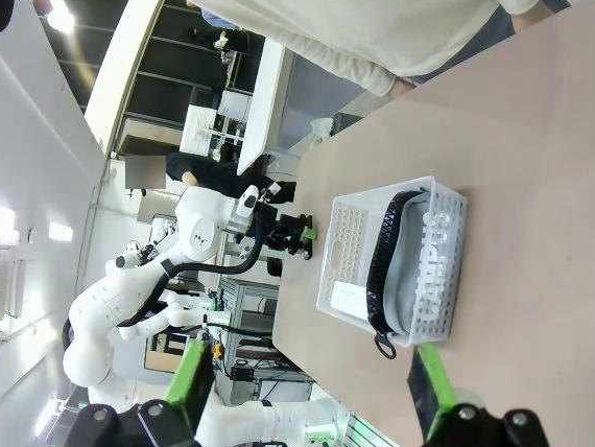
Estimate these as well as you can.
Please estimate how far the surface at 592,398 lies from the surface at 364,183. Give it in centimetres. -> 69.1 centimeters
Depth of the surface at 372,396 from the viewer? Give it in centimetres. -> 71.9 centimeters
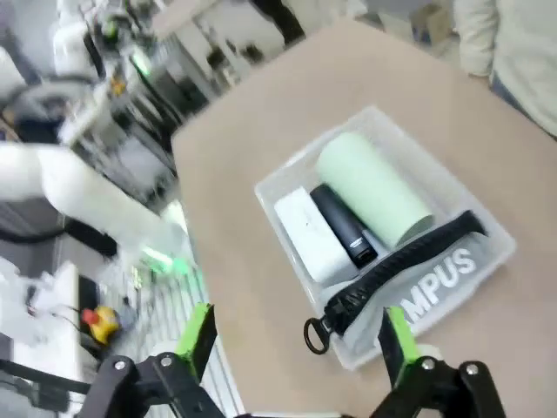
Please estimate how far the surface at 155,359 lies from the surface at 444,112. Give it in centimetres. -> 49.7 centimeters
Depth of the surface at 522,339 from the viewer? Give it in centimetres. -> 24.4 centimeters
